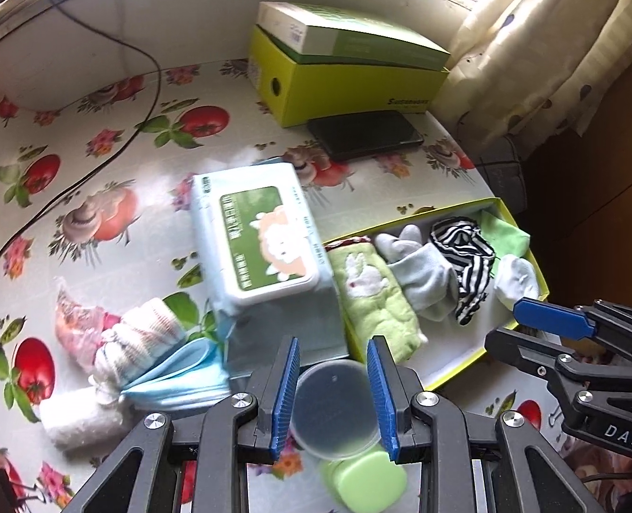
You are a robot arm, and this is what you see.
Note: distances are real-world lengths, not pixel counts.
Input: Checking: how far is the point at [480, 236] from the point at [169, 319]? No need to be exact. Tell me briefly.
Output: My estimate is 307mm.
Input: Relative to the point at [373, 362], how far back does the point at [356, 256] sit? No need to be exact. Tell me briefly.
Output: Estimated 132mm.
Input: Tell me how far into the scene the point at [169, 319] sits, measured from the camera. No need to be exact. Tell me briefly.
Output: About 192mm.
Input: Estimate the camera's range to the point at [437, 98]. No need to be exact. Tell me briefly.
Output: About 440mm.
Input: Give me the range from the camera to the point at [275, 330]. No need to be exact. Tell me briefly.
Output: That's 198mm.
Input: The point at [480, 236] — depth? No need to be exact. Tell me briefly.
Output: Its depth is about 278mm.
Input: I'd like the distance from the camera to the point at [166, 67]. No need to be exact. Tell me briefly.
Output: 347mm from the camera.
